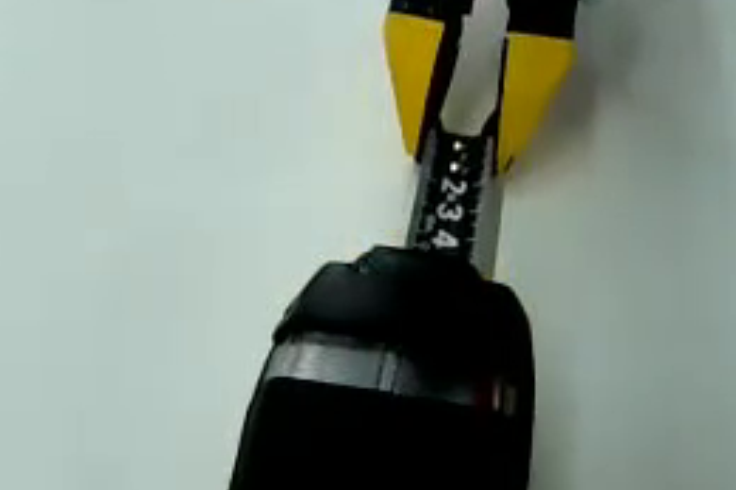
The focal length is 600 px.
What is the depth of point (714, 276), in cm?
18.7
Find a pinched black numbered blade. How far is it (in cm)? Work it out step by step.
Pixel: (454, 219)
Endpoints: (417, 191), (498, 202)
Apparent size = sqrt((498 - 417)^2 + (202 - 191)^2) = 82 px
True size ≈ 2.8 cm
Distance from the camera = focal length * true size / apparent size = 600 * 2.8 / 82 = 20.5 cm
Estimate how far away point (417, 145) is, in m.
0.20
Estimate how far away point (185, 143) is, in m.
0.23
